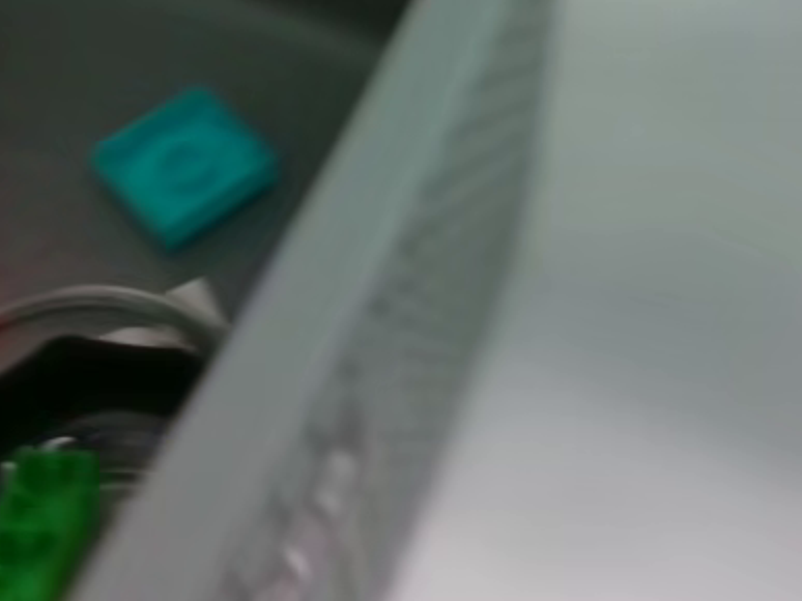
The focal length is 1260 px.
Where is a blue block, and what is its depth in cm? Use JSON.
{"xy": [183, 164], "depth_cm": 30.7}
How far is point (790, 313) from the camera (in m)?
0.298
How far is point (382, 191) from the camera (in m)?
0.124
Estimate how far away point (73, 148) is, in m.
0.320
